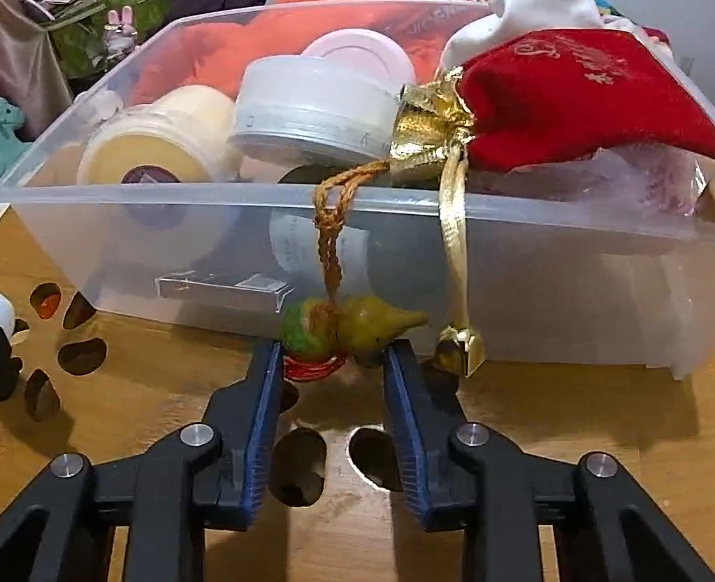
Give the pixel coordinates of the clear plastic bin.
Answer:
(581, 287)

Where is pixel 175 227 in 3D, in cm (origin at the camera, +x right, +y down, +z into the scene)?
(-5.1, -1.7, 11.2)

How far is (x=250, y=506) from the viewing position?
0.07 metres

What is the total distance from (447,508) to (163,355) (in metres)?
0.13

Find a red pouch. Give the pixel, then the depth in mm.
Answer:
(581, 105), 80 mm

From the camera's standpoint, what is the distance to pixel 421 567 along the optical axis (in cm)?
10.7

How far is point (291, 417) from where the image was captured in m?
0.14

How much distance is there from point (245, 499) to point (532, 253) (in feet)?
0.27

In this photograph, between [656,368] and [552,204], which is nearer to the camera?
[552,204]

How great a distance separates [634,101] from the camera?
0.07 m

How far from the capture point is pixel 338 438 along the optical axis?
133 mm

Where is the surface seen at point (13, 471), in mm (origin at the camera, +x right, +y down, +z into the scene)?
(-136, 79, 123)

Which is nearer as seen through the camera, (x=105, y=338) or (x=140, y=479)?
(x=140, y=479)

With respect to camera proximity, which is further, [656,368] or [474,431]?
[656,368]

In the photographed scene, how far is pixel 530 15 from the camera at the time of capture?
0.387 ft

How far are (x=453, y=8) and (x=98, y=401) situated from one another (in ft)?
0.79

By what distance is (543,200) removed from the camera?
0.299ft

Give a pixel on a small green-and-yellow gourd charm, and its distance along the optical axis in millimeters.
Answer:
(347, 332), 114 millimeters

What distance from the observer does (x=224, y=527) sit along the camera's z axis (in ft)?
0.22

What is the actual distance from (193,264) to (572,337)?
12.4 cm
